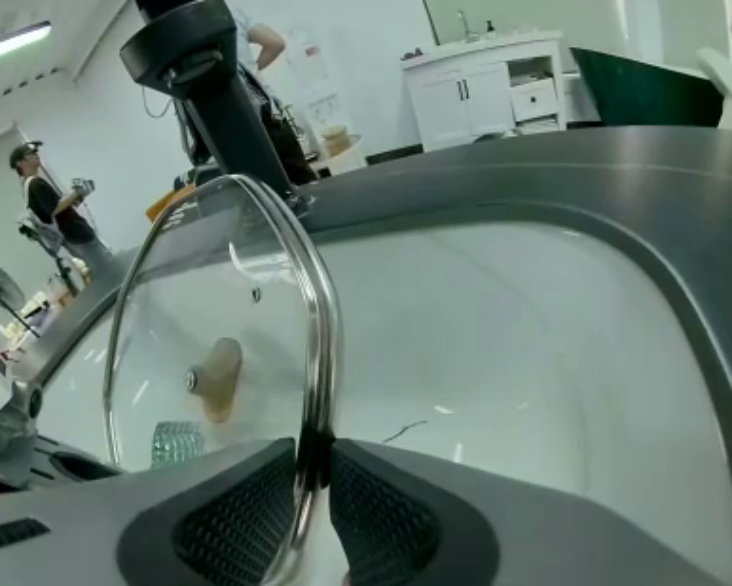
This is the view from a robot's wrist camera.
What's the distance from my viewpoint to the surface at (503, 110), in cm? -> about 163.3 cm
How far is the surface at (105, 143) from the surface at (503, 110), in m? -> about 4.173 m
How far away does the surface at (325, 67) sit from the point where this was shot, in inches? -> about 70.9 in
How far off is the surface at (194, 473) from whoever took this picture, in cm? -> about 6.2 cm
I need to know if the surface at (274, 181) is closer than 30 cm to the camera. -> yes
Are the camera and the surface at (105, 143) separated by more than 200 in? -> no
